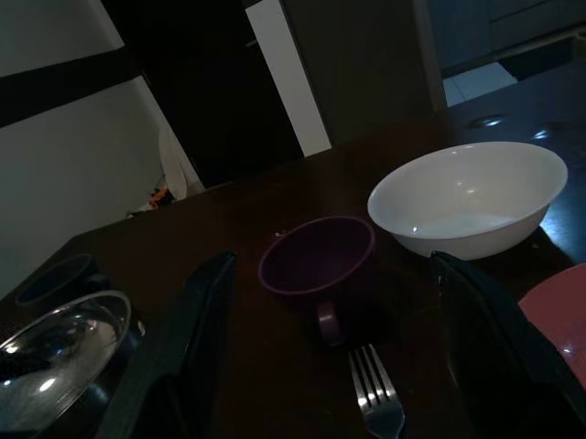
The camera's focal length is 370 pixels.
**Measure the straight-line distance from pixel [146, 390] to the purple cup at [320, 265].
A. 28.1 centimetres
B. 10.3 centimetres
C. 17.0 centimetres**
A. 28.1 centimetres

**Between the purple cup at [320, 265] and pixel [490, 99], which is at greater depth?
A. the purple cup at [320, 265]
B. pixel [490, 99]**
B. pixel [490, 99]

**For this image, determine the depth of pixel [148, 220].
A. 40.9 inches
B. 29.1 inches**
B. 29.1 inches

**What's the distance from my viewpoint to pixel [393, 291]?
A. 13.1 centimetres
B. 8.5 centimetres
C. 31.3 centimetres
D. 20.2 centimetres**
C. 31.3 centimetres

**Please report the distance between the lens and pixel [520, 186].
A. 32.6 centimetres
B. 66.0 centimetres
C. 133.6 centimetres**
A. 32.6 centimetres

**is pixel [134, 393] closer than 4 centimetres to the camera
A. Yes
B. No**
B. No

